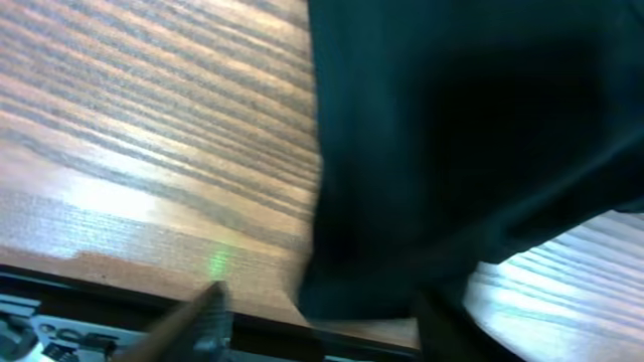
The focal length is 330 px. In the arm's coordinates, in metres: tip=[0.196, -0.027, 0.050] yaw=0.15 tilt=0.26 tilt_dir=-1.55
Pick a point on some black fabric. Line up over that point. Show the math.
Black fabric: at (481, 92)
Spot straight below the gripper: (326, 164)
Error right in the picture ≈ 0.056 m
Error up in the picture ≈ 0.036 m
Picture right, in the arm's axes = (cos(yaw), sin(yaw)) = (cos(0.15), sin(0.15)) = (0.989, 0.149)
Picture up, in the arm's axes = (-sin(yaw), cos(yaw)) = (-0.149, 0.989)
Move = error right × picture right + error up × picture up = 0.056 × (0.989, 0.149) + 0.036 × (-0.149, 0.989) = (0.050, 0.044) m
Goal = tip + move = (0.196, -0.027) + (0.050, 0.044) = (0.246, 0.017) m
Distance to move = √(0.050² + 0.044²) = 0.067 m
Lined up to begin with (within 0.02 m)? 0.067 ≥ 0.02, so no
